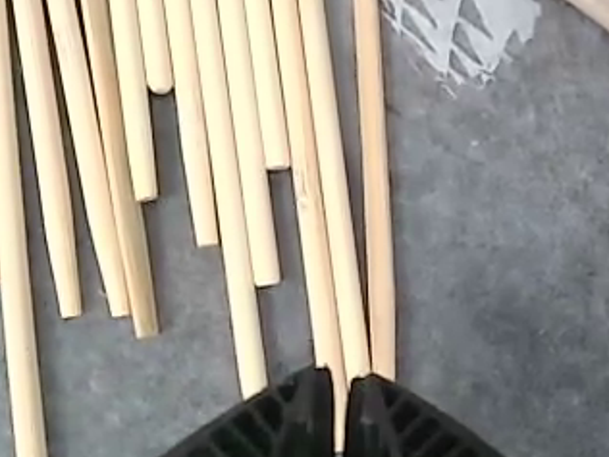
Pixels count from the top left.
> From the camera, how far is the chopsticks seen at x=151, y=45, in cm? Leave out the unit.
19.1
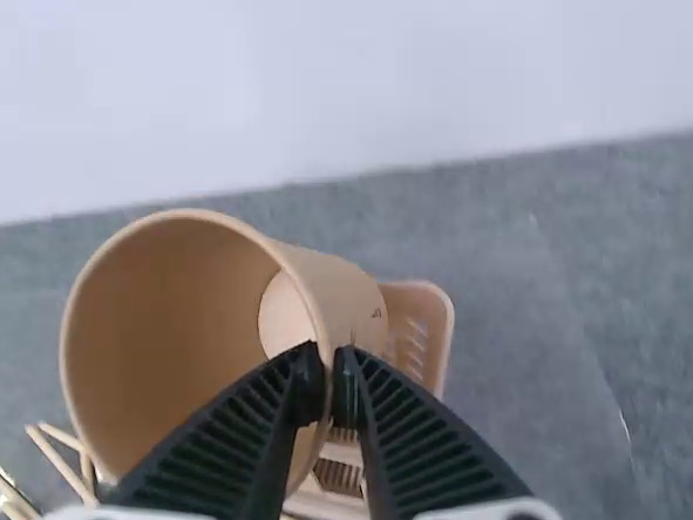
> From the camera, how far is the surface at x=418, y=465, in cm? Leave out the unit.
8.9
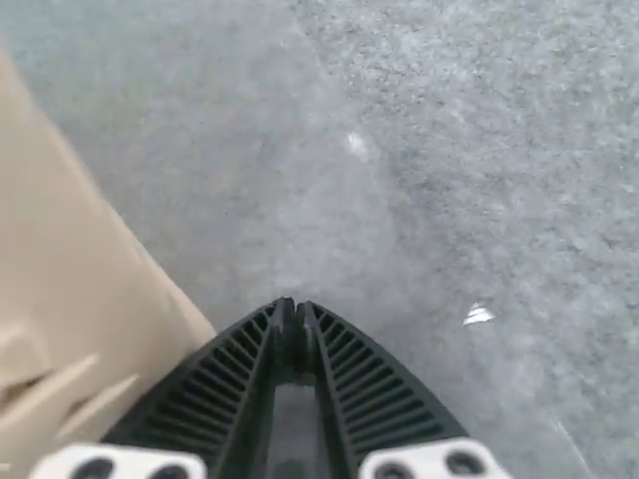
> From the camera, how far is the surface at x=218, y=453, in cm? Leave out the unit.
8.0
